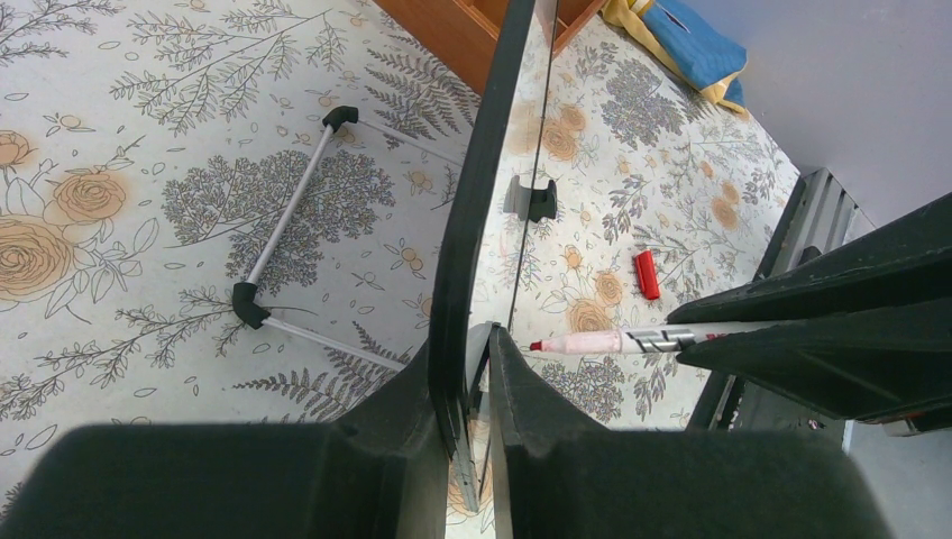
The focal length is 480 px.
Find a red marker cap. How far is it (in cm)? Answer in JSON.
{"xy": [642, 261], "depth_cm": 40.3}
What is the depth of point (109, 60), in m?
0.26
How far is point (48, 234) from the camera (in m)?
0.22
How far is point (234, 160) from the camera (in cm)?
27.3
